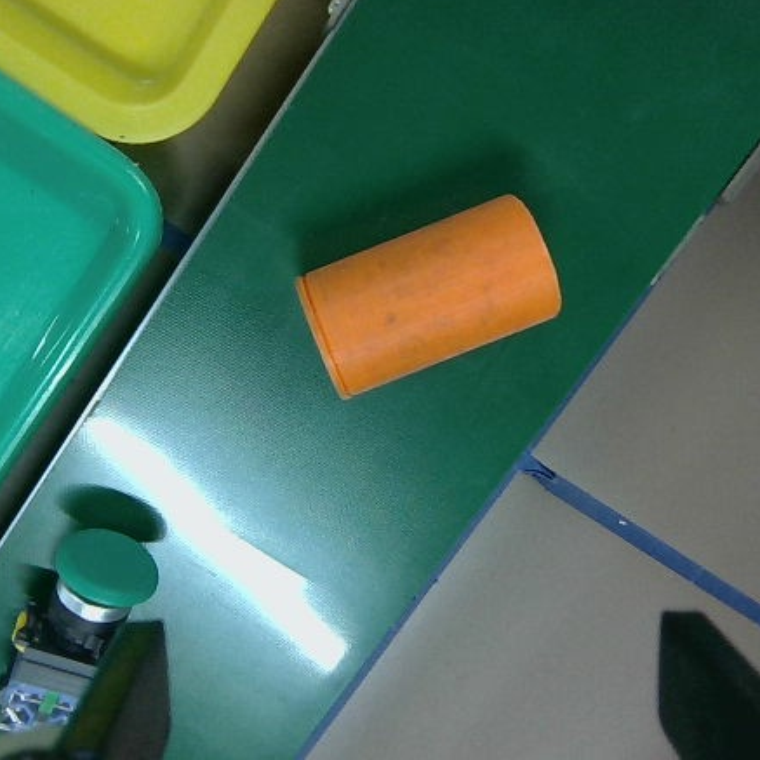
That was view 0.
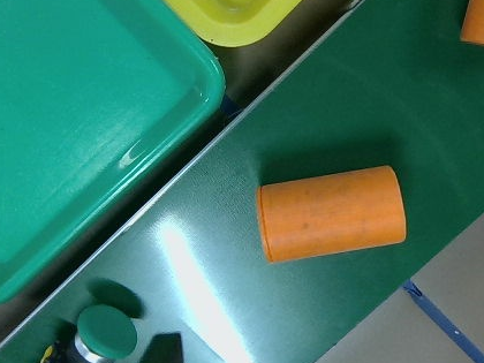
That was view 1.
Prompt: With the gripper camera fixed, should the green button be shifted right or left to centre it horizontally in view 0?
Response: right

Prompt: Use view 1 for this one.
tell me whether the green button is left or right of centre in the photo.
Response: left

